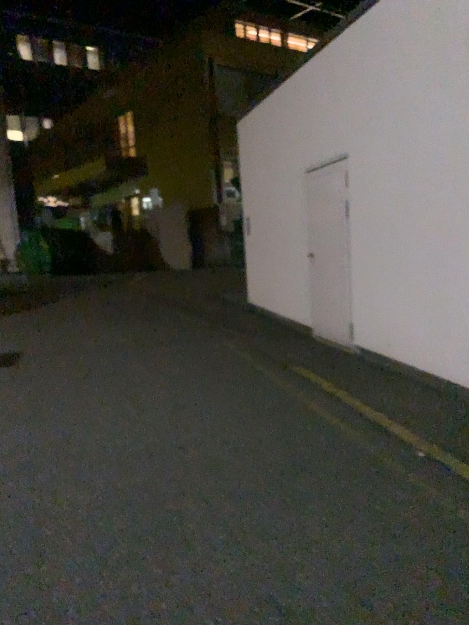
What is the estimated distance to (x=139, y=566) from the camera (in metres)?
2.27

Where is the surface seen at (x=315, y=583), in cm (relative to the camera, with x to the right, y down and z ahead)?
(33, 112, 212)

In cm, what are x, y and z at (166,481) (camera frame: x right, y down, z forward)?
(-39, 101, 303)

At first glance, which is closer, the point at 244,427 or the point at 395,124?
the point at 244,427

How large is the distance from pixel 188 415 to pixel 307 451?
1.10 metres

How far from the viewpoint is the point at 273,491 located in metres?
2.90

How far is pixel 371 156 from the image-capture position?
4.97 metres

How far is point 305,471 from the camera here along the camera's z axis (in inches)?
123

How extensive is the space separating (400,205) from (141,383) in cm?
285

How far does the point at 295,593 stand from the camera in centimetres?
207

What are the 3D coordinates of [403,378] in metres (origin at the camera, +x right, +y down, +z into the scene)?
(1.51, 0.65, 4.69)

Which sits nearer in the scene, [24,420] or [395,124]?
[24,420]

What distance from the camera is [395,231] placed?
4660 mm

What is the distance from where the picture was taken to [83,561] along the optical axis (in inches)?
91.1

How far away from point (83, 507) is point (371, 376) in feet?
9.81

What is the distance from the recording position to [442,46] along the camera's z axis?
3.88m

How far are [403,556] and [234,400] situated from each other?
2302 mm

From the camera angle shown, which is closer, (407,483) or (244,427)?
(407,483)

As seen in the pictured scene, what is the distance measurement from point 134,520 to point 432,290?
2.91 m

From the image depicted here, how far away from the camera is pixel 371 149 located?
497 centimetres

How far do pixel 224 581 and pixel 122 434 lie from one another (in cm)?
176

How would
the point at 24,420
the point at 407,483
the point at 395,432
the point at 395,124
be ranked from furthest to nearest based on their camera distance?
the point at 395,124
the point at 24,420
the point at 395,432
the point at 407,483

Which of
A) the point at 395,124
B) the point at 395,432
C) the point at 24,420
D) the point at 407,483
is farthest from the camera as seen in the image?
the point at 395,124
